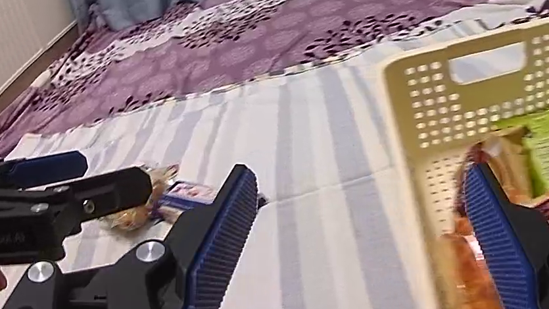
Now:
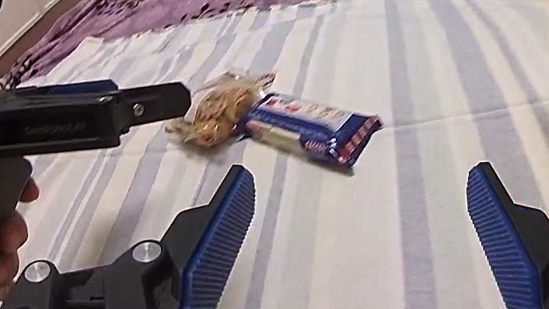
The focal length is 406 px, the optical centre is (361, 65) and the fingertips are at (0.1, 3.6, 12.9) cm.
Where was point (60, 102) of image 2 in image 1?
out of view
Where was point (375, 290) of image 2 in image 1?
out of view
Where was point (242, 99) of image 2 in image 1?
[154, 189]
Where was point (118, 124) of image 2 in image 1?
[61, 231]
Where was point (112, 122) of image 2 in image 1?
[52, 232]
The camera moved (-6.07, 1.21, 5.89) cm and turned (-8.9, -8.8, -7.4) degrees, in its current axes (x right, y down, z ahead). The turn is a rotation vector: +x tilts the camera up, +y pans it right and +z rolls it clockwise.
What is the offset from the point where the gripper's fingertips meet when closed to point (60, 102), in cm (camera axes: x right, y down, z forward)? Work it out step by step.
Same point in image 1: out of view, so can't triangulate
Depth by eye ~ 12.6 cm
Right of the camera ~ -11.8 cm
Down from the camera ~ 1.5 cm
Offset = (right, down, depth) - fingertips = (-11.8, 1.5, 12.6) - (0.1, 3.6, 12.9) = (-11.9, -2.1, -0.3) cm
Between the fingers? no
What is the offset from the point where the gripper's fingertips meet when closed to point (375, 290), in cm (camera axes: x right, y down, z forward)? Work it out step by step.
Same point in image 1: out of view, so can't triangulate
Depth by eye ~ 20.6 cm
Right of the camera ~ 0.8 cm
Down from the camera ~ 12.8 cm
Offset = (right, down, depth) - fingertips = (0.8, 12.8, 20.6) - (0.1, 3.6, 12.9) = (0.7, 9.2, 7.7) cm
Between the fingers? no
